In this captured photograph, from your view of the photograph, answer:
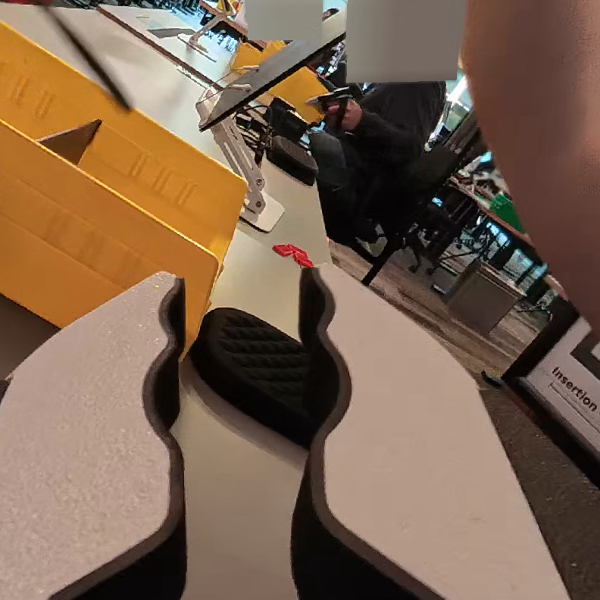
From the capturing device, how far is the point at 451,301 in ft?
15.119

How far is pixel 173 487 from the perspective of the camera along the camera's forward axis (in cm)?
7.5

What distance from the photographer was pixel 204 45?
2.518 meters

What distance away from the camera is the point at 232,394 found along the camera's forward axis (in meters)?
0.426

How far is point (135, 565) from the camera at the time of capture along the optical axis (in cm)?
6.6
